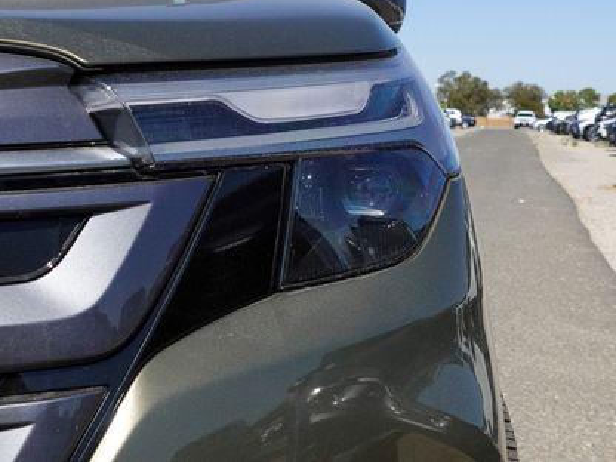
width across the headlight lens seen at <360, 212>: 21 cm
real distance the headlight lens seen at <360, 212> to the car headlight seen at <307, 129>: 17 cm
